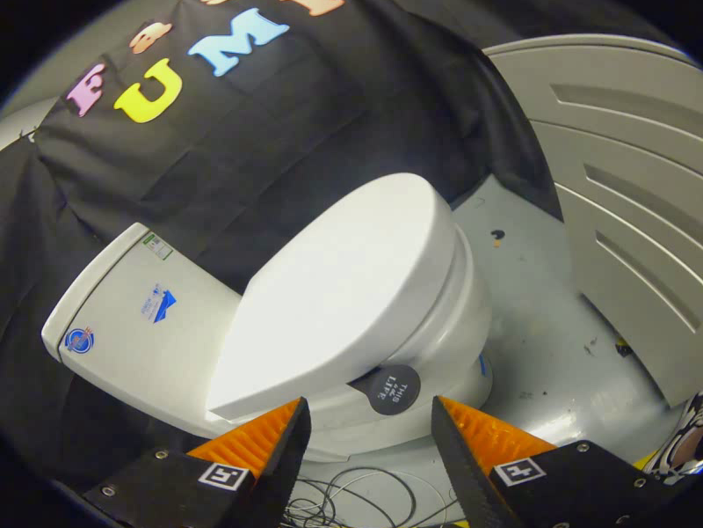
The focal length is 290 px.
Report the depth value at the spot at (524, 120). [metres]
Looks like 0.707 m.
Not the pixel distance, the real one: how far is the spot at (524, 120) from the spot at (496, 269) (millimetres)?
599 mm or so.
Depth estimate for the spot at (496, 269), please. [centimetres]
Depth: 66.7 cm.
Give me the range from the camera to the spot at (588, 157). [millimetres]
It's about 224 mm away.
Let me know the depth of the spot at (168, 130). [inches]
About 33.7 in.
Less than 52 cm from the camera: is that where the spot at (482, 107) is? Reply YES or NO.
NO
